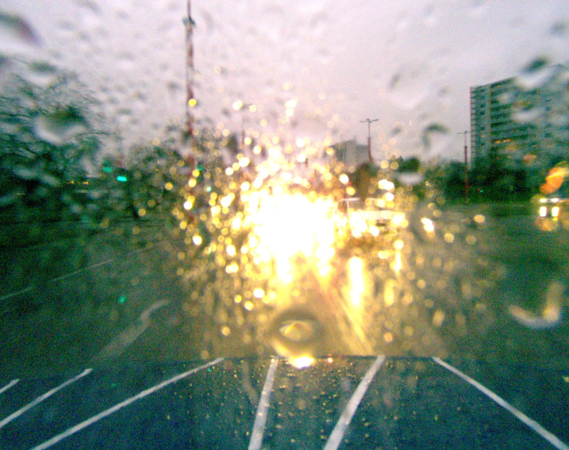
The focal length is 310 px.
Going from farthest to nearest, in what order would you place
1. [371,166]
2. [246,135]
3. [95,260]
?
[371,166], [246,135], [95,260]

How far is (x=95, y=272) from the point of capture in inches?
289

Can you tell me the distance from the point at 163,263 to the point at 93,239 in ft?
24.3

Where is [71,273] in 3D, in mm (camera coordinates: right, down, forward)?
(-4974, 1110, 7296)

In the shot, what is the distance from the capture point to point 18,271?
760 cm

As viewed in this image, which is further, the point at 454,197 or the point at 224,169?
the point at 454,197

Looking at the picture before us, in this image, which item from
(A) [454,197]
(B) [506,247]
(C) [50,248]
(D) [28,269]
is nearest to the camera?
(D) [28,269]

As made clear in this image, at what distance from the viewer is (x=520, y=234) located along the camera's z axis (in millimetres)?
12425

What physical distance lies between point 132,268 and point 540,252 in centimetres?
1078

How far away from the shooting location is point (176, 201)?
41350 millimetres

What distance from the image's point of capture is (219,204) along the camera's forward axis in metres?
47.7

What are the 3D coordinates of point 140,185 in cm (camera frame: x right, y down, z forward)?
(-2019, -556, 4285)

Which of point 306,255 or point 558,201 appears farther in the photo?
point 558,201

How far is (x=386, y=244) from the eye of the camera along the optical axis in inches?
445

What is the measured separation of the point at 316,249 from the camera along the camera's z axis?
33.5ft

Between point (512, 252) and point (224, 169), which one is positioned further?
point (224, 169)

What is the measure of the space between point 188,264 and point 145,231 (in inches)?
389

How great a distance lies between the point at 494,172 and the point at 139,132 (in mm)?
80610

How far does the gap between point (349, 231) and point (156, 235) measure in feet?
29.5

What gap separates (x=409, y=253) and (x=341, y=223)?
3.39 metres

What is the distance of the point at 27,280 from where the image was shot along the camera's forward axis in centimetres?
655

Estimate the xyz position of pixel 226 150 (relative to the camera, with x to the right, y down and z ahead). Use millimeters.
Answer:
(-8919, -11357, 46588)

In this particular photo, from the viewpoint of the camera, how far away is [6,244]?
37.4 feet
